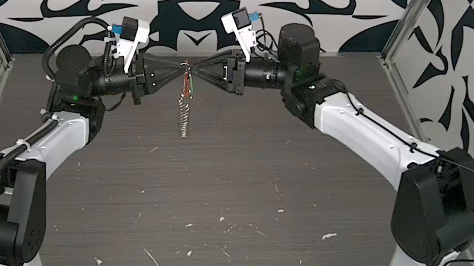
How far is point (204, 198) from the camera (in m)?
0.947
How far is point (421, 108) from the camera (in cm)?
116.6
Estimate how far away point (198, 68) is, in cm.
75.3
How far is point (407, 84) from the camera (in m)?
1.209
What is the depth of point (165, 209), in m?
0.932
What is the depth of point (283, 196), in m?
0.950
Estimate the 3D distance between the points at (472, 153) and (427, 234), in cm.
59.9
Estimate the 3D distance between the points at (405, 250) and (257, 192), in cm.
44.5
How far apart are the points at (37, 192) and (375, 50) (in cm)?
114.4
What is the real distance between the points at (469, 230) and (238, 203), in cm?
49.4
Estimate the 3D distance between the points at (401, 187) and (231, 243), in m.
0.464
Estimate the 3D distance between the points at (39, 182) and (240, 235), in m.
0.532
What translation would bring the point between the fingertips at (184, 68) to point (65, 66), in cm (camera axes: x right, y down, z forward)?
-19.6, 0.4, -9.2
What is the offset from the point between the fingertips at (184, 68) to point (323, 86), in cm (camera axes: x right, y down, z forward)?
22.9, 3.6, -8.7
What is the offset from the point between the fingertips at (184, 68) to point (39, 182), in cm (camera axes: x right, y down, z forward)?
-18.3, 16.1, -24.9
